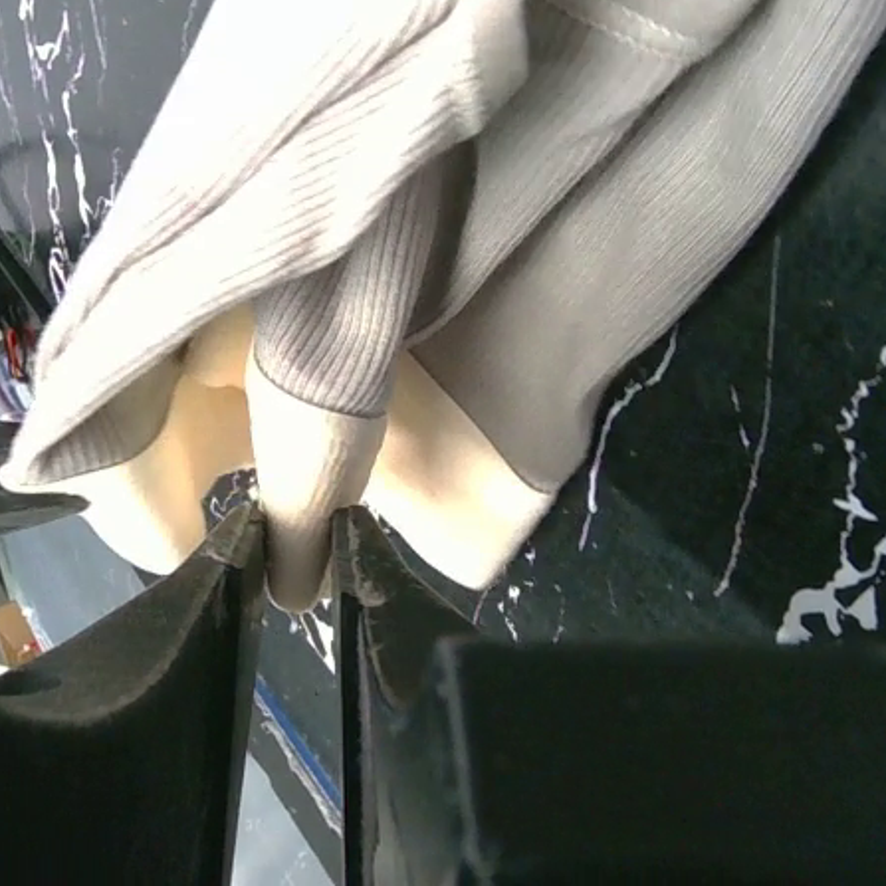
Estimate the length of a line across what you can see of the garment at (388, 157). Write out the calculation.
Actual size ≈ 8.1 cm
Endpoints: (199, 40), (661, 328)
Size in the image = √((661 - 199)² + (328 - 40)²) = 544 px
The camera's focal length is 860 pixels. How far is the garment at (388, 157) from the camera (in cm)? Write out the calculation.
Distance from the camera = focal length × actual size / size in the image = 860 × 8.1 / 544 = 12.8 cm
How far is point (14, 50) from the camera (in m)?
0.36
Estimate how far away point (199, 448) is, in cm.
16.2
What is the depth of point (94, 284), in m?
0.13
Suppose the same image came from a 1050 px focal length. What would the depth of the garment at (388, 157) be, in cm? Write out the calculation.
Distance from the camera = focal length × actual size / size in the image = 1050 × 8.1 / 544 = 15.6 cm
